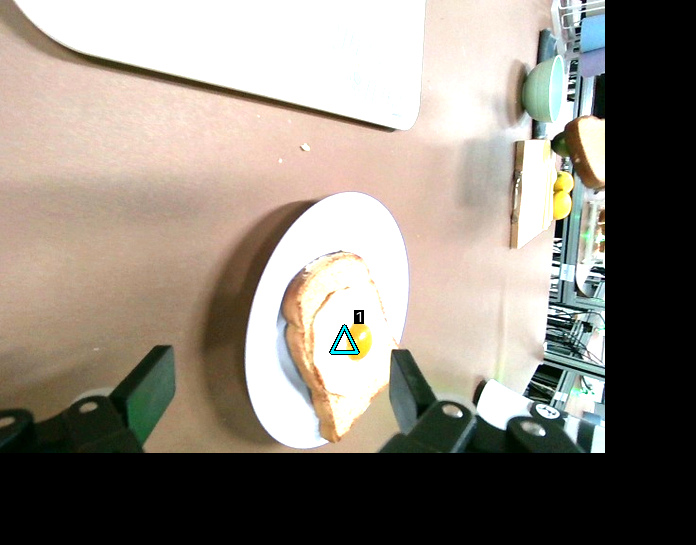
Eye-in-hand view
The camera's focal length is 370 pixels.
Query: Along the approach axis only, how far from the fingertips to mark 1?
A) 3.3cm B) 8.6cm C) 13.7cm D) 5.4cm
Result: C) 13.7cm
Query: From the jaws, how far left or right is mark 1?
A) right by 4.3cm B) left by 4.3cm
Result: A) right by 4.3cm
